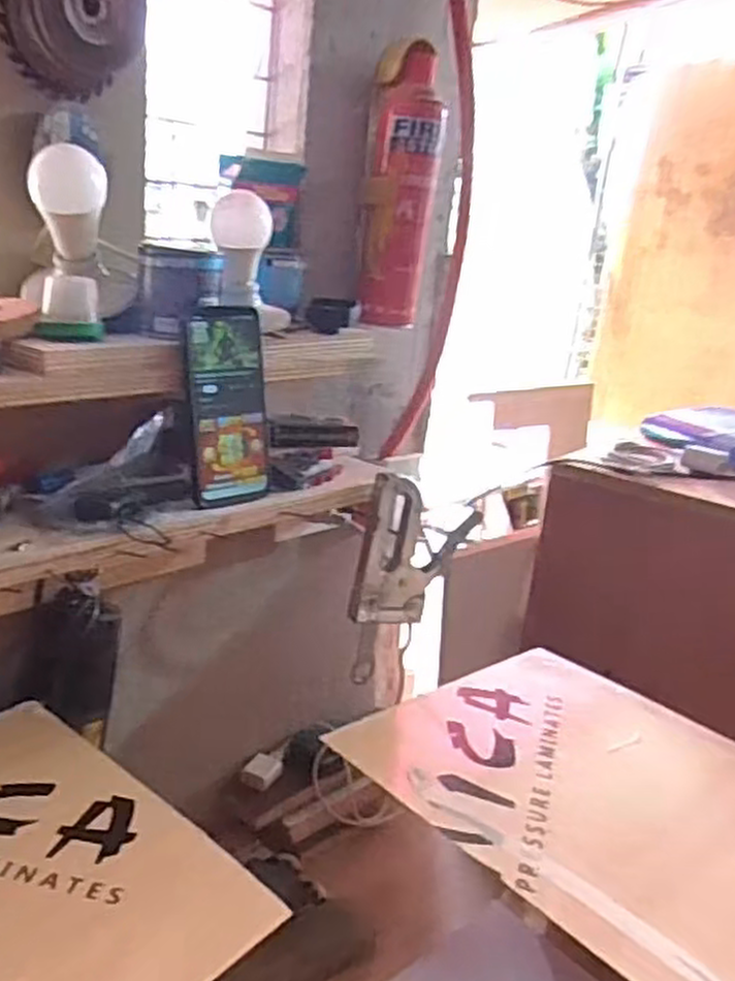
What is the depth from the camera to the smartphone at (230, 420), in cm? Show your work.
Opposite edges: (219, 305), (233, 504)
Real size across the line of sight ~ 16.9 cm
Size in the image = sqrt((233 - 219)**2 + (504 - 305)**2) = 199 px
Focal length ~ 790 px
Distance from the camera = focal length * real size / size in the image = 790 * 16.9 / 199 = 67.1 cm
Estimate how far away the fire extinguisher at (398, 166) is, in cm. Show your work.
Opposite edges: (415, 39), (389, 327)
Real size across the line of sight ~ 32.1 cm
Size in the image = sqrt((415 - 389)**2 + (327 - 39)**2) = 289 px
Distance from the camera = focal length * real size / size in the image = 790 * 32.1 / 289 = 87.7 cm
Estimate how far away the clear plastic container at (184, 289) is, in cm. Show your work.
Opposite edges: (173, 241), (173, 338)
Real size across the line of sight ~ 8.3 cm
Size in the image = 338 - 241 = 97 px
Distance from the camera = focal length * real size / size in the image = 790 * 8.3 / 97 = 67.6 cm
